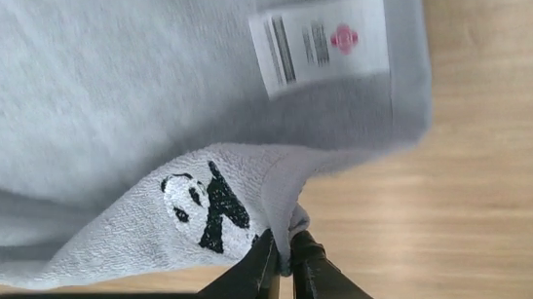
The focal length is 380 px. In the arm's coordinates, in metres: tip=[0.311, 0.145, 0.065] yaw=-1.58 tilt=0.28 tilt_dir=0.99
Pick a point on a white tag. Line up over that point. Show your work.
White tag: at (328, 39)
Spot straight below the gripper: (311, 157)
Offset right in the image ≈ 0.004 m
Offset up in the image ≈ 0.058 m
Image right, in the arm's axes = (cos(yaw), sin(yaw)) = (cos(-1.58), sin(-1.58)) = (-0.009, -1.000)
Image up, in the arm's axes = (-sin(yaw), cos(yaw)) = (1.000, -0.009)
Move = offset right * image right + offset up * image up = 0.004 * (-0.009, -1.000) + 0.058 * (1.000, -0.009) = (0.058, -0.005) m
Target = tip + move = (0.311, 0.145) + (0.058, -0.005) = (0.369, 0.140) m
Length of the move = sqrt(0.058^2 + (-0.005)^2) = 0.058 m
Already lined up (within 0.02 m)? 0.058 >= 0.02, so no
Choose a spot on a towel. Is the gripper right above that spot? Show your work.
Towel: at (167, 95)
Spot straight below the gripper: (311, 157)
Offset right in the image ≈ -0.069 m
Offset up in the image ≈ 0.025 m
Image right, in the arm's axes = (cos(yaw), sin(yaw)) = (cos(-1.58), sin(-1.58)) = (-0.009, -1.000)
Image up, in the arm's axes = (-sin(yaw), cos(yaw)) = (1.000, -0.009)
Move = offset right * image right + offset up * image up = -0.069 * (-0.009, -1.000) + 0.025 * (1.000, -0.009) = (0.026, 0.069) m
Target = tip + move = (0.311, 0.145) + (0.026, 0.069) = (0.337, 0.214) m
Length of the move = sqrt(0.026^2 + 0.069^2) = 0.074 m
Lined up (within 0.02 m)? 0.074 >= 0.02, so no
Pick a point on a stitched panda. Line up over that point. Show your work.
Stitched panda: at (209, 214)
Spot straight below the gripper: (311, 157)
Offset right in the image ≈ -0.035 m
Offset up in the image ≈ -0.004 m
Image right, in the arm's axes = (cos(yaw), sin(yaw)) = (cos(-1.58), sin(-1.58)) = (-0.009, -1.000)
Image up, in the arm's axes = (-sin(yaw), cos(yaw)) = (1.000, -0.009)
Move = offset right * image right + offset up * image up = -0.035 * (-0.009, -1.000) + (-0.004) * (1.000, -0.009) = (-0.004, 0.035) m
Target = tip + move = (0.311, 0.145) + (-0.004, 0.035) = (0.307, 0.180) m
Length of the move = sqrt((-0.004)^2 + 0.035^2) = 0.035 m
Already lined up (within 0.02 m)? 0.035 >= 0.02, so no
